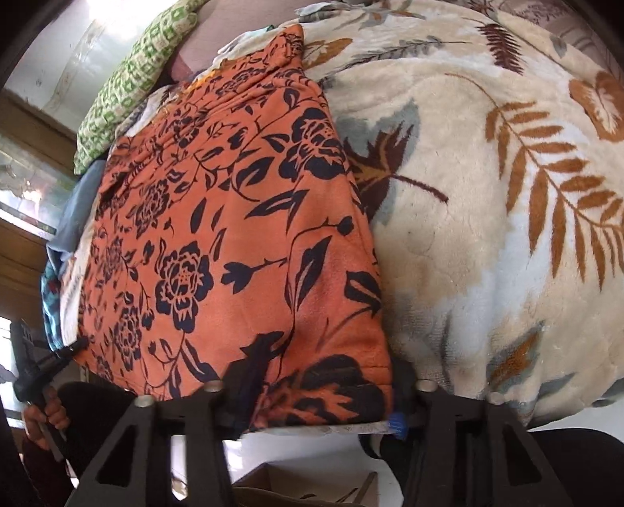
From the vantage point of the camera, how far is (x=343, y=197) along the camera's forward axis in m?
0.132

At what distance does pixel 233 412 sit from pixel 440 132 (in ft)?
0.607

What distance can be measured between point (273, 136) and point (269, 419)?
185 millimetres

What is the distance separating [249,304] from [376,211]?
91 millimetres

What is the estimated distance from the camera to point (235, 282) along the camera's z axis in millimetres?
146

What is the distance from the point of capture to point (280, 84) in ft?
0.728

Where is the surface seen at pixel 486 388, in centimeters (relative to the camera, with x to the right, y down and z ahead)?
(8.5, 6.4, 8.3)

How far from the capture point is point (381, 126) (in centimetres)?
15.8

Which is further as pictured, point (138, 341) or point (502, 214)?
point (138, 341)

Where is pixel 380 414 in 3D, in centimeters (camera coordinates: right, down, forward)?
(2.6, 5.9, 7.4)

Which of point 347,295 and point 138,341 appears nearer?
point 347,295

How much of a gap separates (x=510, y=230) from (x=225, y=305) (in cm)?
17.2

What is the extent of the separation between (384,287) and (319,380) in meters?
0.057

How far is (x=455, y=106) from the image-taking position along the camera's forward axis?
0.412 feet

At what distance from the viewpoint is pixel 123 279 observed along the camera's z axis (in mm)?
228

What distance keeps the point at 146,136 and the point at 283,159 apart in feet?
1.466

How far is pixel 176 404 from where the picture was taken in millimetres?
65

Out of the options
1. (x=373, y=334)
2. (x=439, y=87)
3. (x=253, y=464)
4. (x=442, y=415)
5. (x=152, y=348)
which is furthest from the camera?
(x=253, y=464)

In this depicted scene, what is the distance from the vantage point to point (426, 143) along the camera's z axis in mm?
134

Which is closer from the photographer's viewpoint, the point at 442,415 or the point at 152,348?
the point at 442,415

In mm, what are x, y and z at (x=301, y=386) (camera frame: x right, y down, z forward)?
(-5, 57, 94)

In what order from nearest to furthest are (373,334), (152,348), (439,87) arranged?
(373,334)
(439,87)
(152,348)

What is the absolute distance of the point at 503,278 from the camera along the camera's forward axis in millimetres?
93
